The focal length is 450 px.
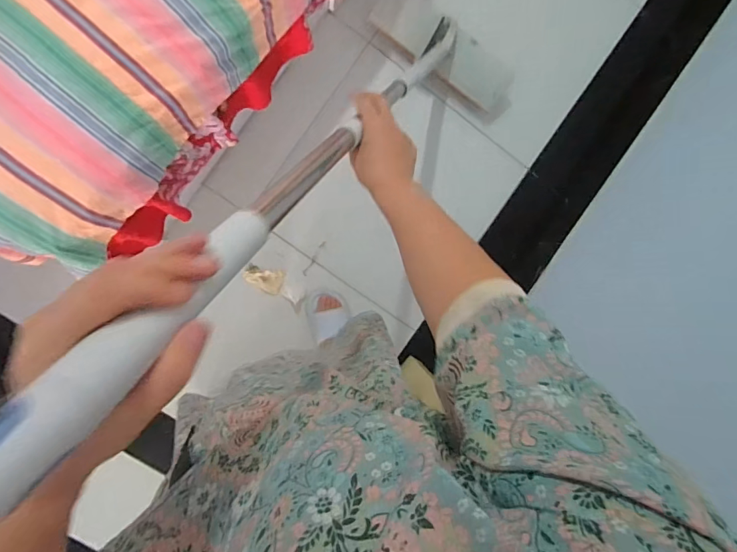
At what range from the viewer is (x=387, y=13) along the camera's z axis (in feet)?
4.117

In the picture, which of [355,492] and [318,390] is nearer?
[355,492]

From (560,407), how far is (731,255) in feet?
2.586

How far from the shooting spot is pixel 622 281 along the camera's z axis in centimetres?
112.3

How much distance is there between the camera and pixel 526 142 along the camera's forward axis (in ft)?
4.572

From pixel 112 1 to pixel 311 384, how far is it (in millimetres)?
702

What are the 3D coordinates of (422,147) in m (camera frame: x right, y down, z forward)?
(0.160, -0.382, 1.331)

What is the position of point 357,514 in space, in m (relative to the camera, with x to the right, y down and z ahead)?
(-0.006, 0.140, 0.263)

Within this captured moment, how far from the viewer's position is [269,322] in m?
1.284

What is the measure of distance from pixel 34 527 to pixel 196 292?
15.7 cm

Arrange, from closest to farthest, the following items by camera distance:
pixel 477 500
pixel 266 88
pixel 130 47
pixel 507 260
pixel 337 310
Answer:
pixel 477 500
pixel 130 47
pixel 266 88
pixel 337 310
pixel 507 260

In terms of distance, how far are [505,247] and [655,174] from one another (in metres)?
0.508

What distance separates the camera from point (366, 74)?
1.342m

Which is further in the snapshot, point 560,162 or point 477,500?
point 560,162

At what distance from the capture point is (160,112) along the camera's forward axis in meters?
0.786

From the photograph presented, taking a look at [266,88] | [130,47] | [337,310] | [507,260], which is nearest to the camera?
[130,47]

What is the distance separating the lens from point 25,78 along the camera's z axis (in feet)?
2.347

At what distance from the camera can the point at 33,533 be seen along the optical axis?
243mm

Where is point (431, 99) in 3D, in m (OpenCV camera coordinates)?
(0.181, -0.510, 1.296)

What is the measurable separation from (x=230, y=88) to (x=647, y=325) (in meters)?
1.079

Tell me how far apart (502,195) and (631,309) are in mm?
530

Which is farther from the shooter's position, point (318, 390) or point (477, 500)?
point (318, 390)

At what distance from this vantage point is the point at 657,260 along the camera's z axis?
1.005 metres
